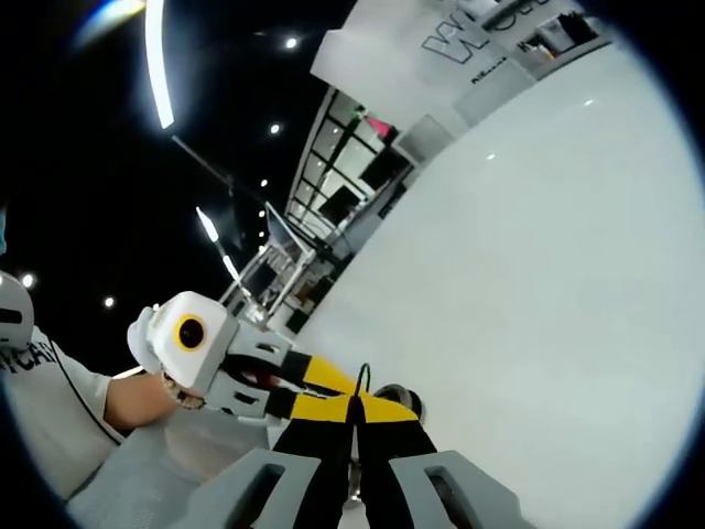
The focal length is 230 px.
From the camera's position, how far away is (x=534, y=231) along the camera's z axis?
0.142 m

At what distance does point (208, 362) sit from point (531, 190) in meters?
0.333

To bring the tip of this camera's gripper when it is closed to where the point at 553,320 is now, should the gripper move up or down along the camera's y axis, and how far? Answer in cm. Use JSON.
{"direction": "up", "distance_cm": 4.1}

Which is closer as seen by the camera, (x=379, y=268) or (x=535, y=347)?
(x=535, y=347)

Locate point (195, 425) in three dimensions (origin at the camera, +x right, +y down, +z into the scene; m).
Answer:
(-0.249, 0.224, 0.247)

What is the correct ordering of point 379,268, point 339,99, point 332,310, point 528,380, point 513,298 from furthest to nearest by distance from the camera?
point 339,99 > point 332,310 > point 379,268 > point 513,298 > point 528,380

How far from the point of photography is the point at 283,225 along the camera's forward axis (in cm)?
75.4

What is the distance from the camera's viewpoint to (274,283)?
370.9cm

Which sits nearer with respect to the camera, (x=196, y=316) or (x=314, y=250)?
(x=196, y=316)

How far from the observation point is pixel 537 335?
9.5 centimetres

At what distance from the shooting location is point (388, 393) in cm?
13.6

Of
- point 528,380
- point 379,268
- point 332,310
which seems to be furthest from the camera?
point 332,310

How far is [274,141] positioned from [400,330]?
3.935 m

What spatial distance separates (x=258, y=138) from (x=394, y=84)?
2.142 metres

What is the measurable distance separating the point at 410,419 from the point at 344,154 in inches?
163.48

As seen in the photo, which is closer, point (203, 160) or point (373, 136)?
point (203, 160)

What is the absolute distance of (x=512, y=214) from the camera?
0.183 m

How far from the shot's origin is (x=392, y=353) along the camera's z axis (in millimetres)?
204

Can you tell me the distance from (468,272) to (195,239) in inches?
164.32

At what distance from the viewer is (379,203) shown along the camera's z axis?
214.0 cm

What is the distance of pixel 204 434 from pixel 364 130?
12.384 ft

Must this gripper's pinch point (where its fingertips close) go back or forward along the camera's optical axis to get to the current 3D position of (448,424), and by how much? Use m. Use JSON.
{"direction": "back", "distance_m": 0.022}

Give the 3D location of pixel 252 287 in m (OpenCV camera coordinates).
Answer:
(-1.612, 0.077, 3.421)

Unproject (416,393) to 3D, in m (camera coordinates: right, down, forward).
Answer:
(0.042, 0.076, 0.143)

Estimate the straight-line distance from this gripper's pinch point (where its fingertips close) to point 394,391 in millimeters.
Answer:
23

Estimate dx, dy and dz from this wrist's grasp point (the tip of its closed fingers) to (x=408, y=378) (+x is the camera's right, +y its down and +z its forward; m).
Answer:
(0.036, 0.011, 0.036)

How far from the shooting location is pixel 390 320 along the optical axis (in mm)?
254
